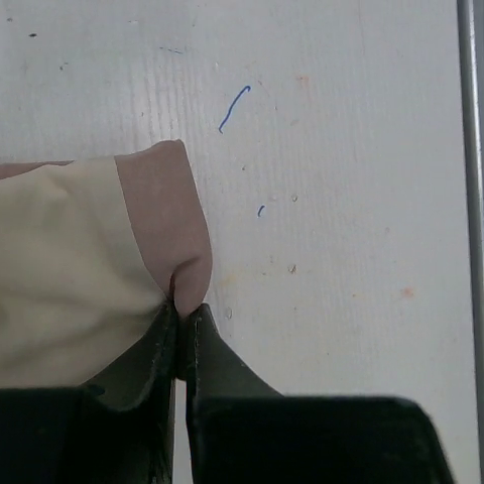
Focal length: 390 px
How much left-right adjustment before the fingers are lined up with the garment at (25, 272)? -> 51 millimeters to the left
